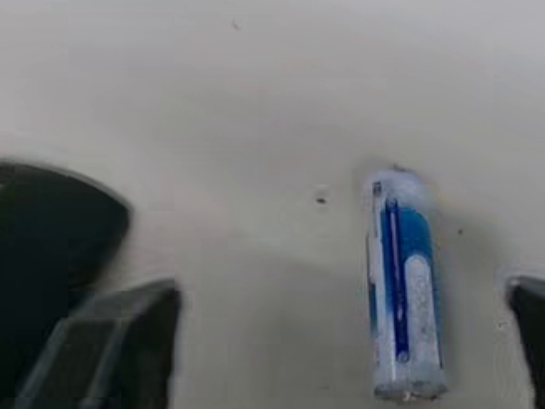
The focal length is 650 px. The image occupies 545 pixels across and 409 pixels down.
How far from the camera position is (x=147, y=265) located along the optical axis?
0.136m

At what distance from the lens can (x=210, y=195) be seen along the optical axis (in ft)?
0.476

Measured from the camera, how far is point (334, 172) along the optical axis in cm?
14.8

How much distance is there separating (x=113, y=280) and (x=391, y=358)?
0.058 metres

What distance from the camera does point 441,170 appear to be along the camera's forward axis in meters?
0.148

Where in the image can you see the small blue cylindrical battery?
[402, 281]

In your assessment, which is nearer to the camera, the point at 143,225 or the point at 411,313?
the point at 411,313

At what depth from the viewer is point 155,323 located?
0.085 m

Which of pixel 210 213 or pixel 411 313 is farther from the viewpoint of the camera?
pixel 210 213

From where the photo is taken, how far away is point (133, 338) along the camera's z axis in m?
0.075

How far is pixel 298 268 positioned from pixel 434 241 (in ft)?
0.098

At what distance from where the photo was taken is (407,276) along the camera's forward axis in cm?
12.4

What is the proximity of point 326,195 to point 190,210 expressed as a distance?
3.0cm

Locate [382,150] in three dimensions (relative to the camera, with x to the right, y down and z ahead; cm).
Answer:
(2.5, -1.2, 15.1)

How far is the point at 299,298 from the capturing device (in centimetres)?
13.0

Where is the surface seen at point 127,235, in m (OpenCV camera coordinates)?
(-0.031, 0.007, 0.140)
